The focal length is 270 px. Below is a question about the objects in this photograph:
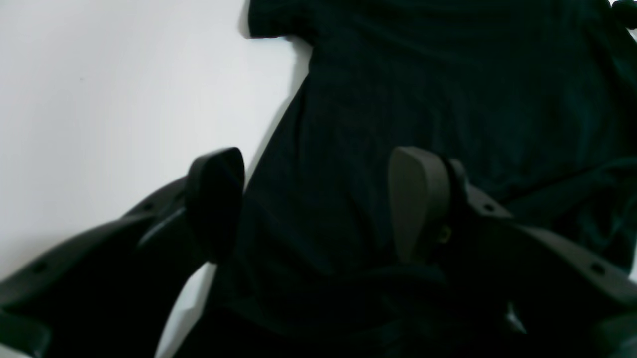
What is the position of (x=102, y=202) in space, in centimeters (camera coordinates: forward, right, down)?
(20.7, -17.1, 1.6)

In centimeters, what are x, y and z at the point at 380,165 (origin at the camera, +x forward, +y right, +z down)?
(23.2, 4.9, -1.4)

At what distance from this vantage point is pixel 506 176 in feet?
0.782

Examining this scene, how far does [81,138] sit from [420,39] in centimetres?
30.7

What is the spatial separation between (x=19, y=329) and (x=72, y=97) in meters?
0.256

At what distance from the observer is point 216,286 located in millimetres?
198

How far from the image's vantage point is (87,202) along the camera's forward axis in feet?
0.676

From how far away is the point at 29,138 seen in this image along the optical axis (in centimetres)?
21.1

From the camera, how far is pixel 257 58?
0.242 m

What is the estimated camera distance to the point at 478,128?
0.818 ft

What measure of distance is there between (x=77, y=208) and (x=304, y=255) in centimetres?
17.8

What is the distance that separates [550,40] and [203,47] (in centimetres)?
33.9

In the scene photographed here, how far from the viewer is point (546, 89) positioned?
0.855ft

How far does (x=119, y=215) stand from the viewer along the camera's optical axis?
0.676ft

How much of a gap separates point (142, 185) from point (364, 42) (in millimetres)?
227

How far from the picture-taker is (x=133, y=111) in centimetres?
22.2

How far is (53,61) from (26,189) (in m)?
0.110

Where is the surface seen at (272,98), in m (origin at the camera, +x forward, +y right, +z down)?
(0.236, -0.044, -0.073)
